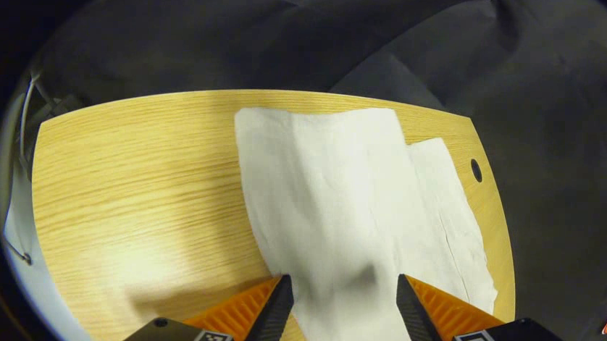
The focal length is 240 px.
Input: Pixel (x=202, y=300): more than 5 cm from the lens or not?
Output: Yes.
Input: What's the extra depth of pixel (x=396, y=56) beyond pixel (x=187, y=208)? I need it in cm.
Output: 35.8 cm.
Input: For this image, is pixel (x=187, y=261) less than 15 cm away from the camera?
Output: Yes.
Input: What distance is pixel (x=199, y=255) from the camera at? I need it in cm.
Output: 12.2 cm.
Input: Which of pixel (x=413, y=48) and pixel (x=453, y=312) is the camera farther from?
Output: Pixel (x=413, y=48).
Input: Estimate the distance that separates pixel (x=187, y=208) and pixel (x=199, y=255). I need it in cm.
Output: 3.3 cm.
